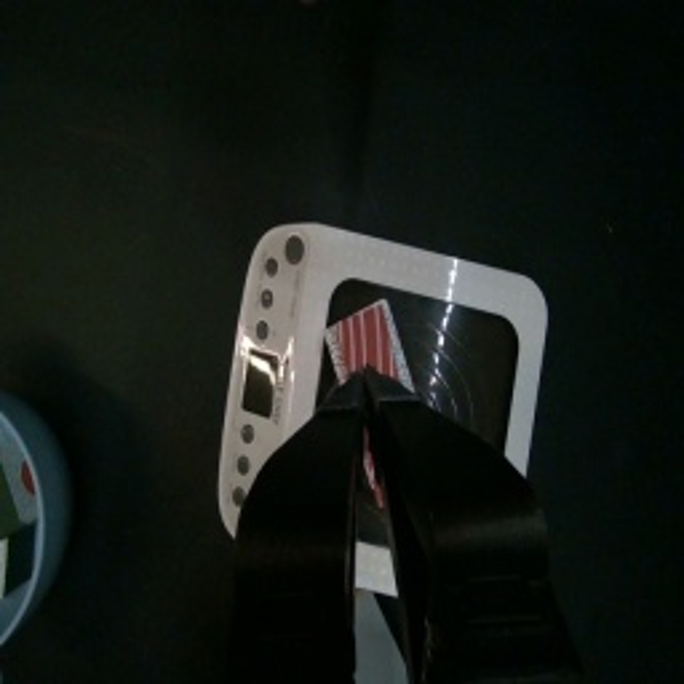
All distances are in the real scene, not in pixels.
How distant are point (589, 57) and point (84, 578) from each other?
39.4 cm

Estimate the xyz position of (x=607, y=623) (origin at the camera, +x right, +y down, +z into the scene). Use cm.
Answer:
(15.2, 12.0, 23.7)

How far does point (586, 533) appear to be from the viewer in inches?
9.44

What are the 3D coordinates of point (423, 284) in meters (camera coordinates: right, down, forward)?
(0.049, -0.026, 0.249)

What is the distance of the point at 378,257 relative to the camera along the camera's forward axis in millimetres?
250

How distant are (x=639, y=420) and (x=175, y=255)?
0.953 ft

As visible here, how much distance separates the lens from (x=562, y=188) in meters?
0.25

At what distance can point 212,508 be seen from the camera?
258mm

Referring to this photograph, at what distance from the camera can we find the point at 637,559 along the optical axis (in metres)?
0.24

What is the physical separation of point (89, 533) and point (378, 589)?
17.9 cm

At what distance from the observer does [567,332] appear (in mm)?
249

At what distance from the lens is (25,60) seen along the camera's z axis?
0.27 metres

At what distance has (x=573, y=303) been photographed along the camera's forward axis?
250 mm

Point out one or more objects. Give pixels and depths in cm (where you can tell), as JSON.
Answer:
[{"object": "tray", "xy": [495, 335], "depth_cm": 24.8}, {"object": "sushi", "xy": [367, 343]}]

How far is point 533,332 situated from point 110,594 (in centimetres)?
28.3
